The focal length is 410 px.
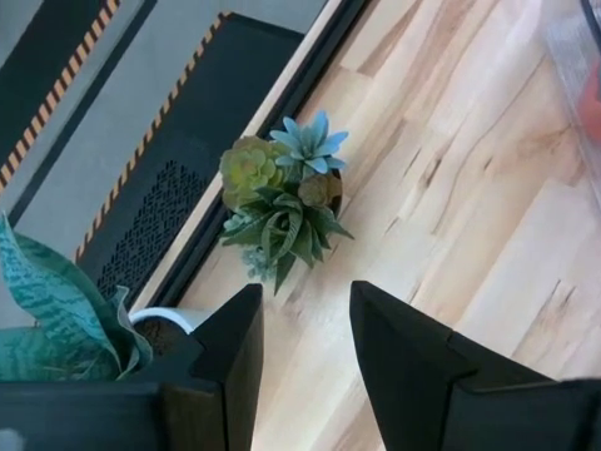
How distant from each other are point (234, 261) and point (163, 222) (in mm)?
407

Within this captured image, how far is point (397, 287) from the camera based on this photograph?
0.356 meters

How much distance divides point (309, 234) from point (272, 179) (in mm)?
58

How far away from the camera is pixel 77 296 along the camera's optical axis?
234 millimetres

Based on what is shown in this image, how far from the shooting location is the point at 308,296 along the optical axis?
37.4 centimetres

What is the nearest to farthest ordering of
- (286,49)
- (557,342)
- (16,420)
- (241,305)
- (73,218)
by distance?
(16,420)
(241,305)
(557,342)
(286,49)
(73,218)

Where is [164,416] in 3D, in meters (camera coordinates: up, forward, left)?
(-0.017, 0.035, 0.012)

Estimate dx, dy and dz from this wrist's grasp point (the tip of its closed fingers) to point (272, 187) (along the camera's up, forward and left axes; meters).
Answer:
(0.049, 0.192, 0.023)

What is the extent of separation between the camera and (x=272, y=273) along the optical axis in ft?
1.238

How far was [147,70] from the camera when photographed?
1.617 metres

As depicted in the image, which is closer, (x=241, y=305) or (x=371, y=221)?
(x=241, y=305)

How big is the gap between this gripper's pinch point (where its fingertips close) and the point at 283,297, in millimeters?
275

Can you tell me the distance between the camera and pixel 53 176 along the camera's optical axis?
1633mm

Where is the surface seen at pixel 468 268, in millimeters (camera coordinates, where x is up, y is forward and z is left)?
(-36, 345, -138)

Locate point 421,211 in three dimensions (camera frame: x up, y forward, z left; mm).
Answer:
(13, 366, -105)

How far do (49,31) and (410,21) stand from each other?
6.764 feet

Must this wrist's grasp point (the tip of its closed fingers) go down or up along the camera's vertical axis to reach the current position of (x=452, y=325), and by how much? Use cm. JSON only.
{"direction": "down", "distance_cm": 6.1}

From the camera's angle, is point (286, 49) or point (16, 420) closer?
point (16, 420)

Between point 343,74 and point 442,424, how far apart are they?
0.401 meters

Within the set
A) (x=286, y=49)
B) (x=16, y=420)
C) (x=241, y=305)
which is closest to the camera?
(x=16, y=420)

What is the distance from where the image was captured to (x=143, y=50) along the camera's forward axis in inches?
64.91

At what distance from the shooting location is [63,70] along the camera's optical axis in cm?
175.0

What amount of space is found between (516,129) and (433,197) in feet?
0.292

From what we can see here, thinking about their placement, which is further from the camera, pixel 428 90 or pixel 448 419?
pixel 428 90

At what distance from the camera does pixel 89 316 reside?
243mm

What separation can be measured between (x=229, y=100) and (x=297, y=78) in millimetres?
1083

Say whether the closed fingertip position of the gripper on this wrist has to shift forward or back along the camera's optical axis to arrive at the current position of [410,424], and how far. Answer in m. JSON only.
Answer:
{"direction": "back", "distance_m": 0.037}
